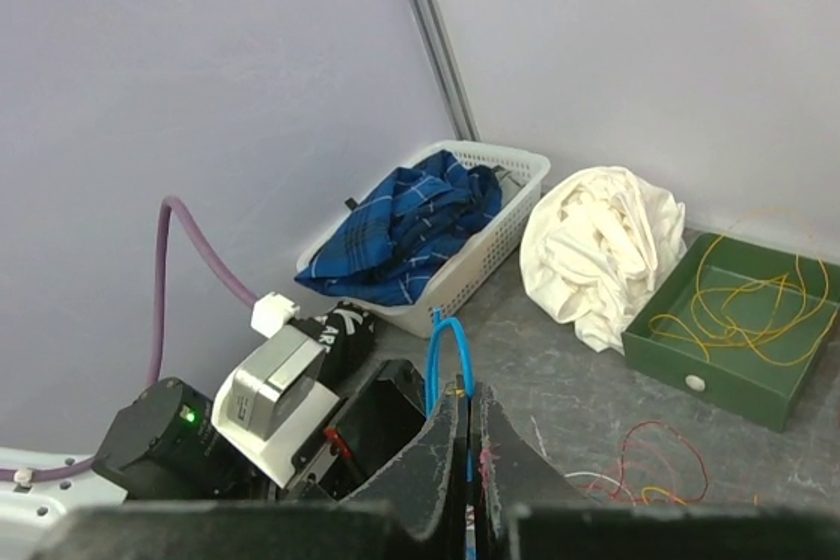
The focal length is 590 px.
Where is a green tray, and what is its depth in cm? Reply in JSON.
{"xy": [757, 389], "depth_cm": 57.6}
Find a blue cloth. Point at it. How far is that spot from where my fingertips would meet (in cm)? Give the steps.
Where the fingertips would meet: at (471, 397), depth ≈ 14.9 cm
Blue cloth: at (426, 208), depth ≈ 74.3 cm
Forward = object depth - fingertip depth = 74.3 - 14.9 = 59.4 cm
Right of the fingertips ≈ -6.4 cm
Down from the fingertips ≈ -15.4 cm
Total distance = √(forward² + right² + down²) = √(59.4² + (-6.4)² + (-15.4)²) = 61.7 cm
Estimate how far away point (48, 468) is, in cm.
36.8
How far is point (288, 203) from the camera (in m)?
0.855
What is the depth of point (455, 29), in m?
0.903
